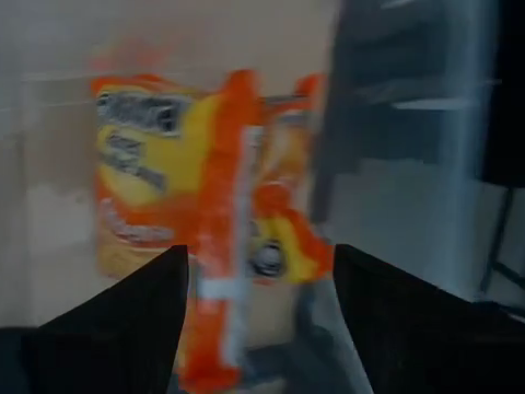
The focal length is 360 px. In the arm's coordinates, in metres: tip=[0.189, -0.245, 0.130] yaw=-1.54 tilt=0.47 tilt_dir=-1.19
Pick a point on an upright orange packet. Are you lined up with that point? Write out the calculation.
Upright orange packet: pixel (222, 236)
Spot straight below the gripper: (237, 243)
Offset right in the picture ≈ -0.005 m
Offset up in the picture ≈ 0.002 m
Picture right, in the arm's axes = (cos(yaw), sin(yaw)) = (cos(-1.54), sin(-1.54)) = (0.031, -1.000)
Picture up, in the arm's axes = (-sin(yaw), cos(yaw)) = (1.000, 0.031)
Move = offset right × picture right + offset up × picture up = -0.005 × (0.031, -1.000) + 0.002 × (1.000, 0.031) = (0.002, 0.005) m
New position = tip + move = (0.189, -0.245) + (0.002, 0.005) = (0.191, -0.240) m
Distance to move = √(0.002² + 0.005²) = 0.005 m
Lined up (within 0.02 m)? 0.005 < 0.02, so yes
